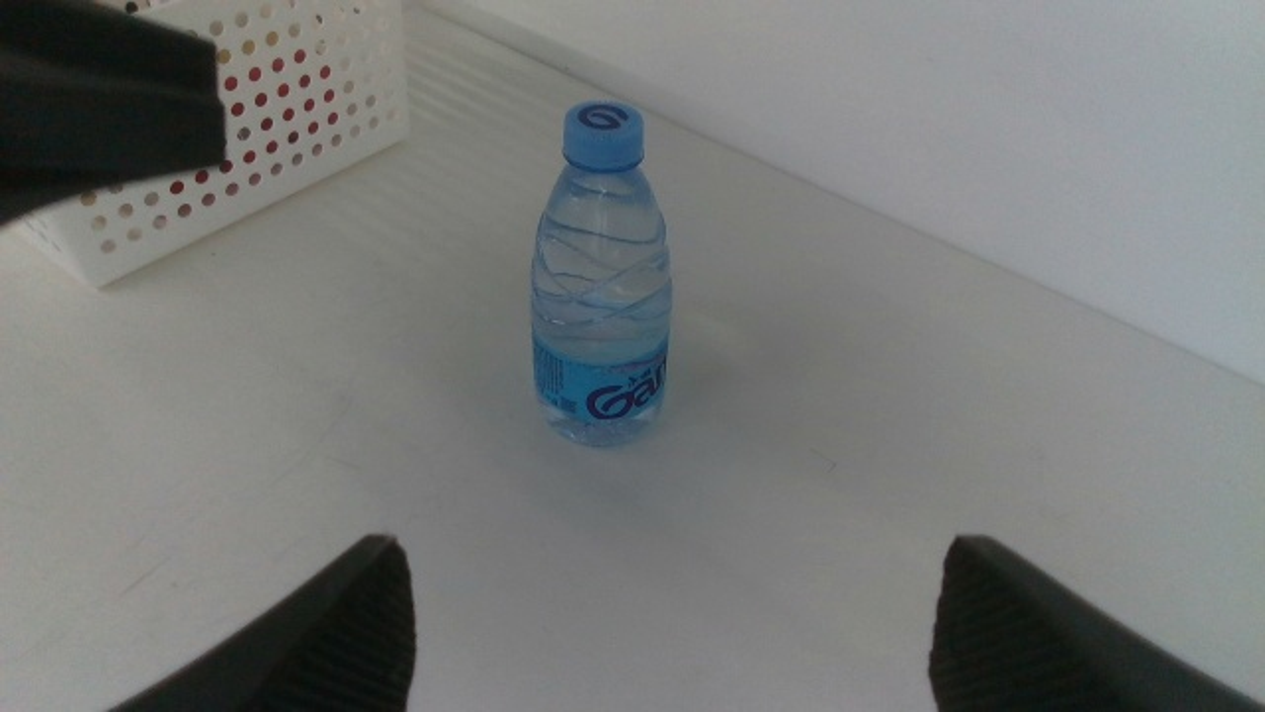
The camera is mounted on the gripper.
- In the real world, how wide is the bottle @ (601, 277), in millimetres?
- Somewhere near 60 millimetres.
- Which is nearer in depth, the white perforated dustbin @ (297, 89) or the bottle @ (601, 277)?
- The bottle is closer.
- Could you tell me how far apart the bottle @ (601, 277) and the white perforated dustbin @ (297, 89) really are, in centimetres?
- Around 28.3 centimetres.
